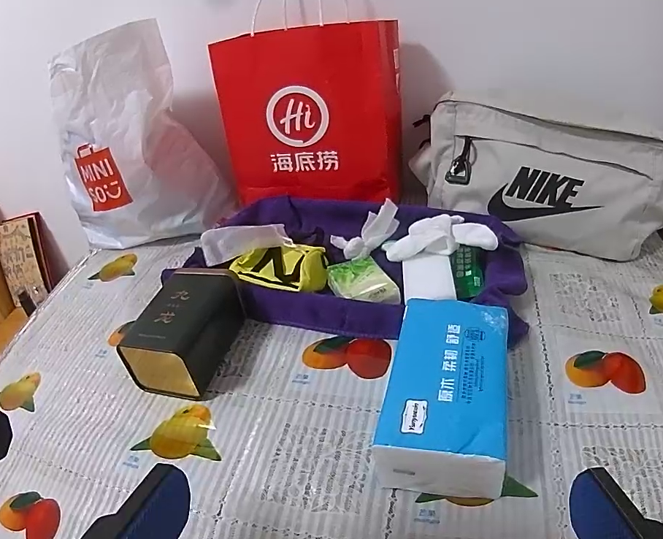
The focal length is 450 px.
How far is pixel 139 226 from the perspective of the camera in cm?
61.1

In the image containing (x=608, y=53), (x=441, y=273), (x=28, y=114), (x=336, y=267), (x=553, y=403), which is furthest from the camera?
(x=28, y=114)

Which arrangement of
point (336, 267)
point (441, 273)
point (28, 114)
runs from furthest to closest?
1. point (28, 114)
2. point (336, 267)
3. point (441, 273)

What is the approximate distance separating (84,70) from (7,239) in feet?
2.002

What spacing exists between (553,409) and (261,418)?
248 millimetres

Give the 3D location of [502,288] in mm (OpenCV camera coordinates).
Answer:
(162, 15, 407)

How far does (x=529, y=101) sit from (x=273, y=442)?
1.630 ft

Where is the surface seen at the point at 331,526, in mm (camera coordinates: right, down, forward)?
(-3, 173, 269)

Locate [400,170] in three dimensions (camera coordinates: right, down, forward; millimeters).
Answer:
(98, -146, 643)

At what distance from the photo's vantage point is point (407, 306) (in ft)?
1.233

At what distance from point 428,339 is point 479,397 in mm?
67

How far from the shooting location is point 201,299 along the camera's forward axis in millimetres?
409

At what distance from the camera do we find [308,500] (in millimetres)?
289

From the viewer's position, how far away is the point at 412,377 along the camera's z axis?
1.006 ft

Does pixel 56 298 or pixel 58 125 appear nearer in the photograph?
pixel 58 125

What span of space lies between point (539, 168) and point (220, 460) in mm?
472

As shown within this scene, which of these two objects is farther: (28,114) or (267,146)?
(28,114)

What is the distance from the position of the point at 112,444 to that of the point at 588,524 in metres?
0.386

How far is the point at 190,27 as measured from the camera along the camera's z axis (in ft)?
2.058

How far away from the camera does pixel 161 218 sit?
610 mm

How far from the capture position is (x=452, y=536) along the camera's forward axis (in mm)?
251

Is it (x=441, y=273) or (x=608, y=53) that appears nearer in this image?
(x=441, y=273)

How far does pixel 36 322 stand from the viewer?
53.2 centimetres
